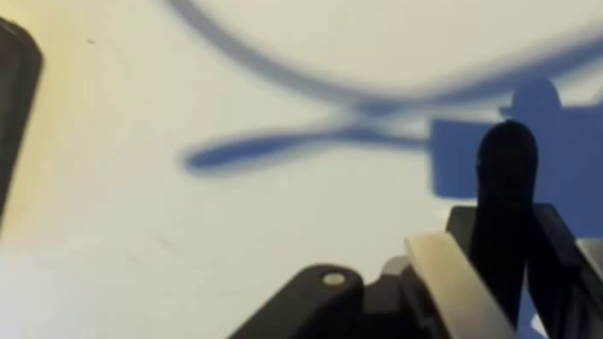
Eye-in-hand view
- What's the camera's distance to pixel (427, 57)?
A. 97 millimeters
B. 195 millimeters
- B.
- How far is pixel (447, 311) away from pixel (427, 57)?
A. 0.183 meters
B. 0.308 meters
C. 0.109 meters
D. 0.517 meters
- C.
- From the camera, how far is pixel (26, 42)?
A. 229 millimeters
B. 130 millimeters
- A.
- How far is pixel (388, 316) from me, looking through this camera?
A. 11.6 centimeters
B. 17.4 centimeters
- A.
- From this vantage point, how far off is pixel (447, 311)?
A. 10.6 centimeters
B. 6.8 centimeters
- A.
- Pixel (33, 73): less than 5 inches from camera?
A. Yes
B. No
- B.
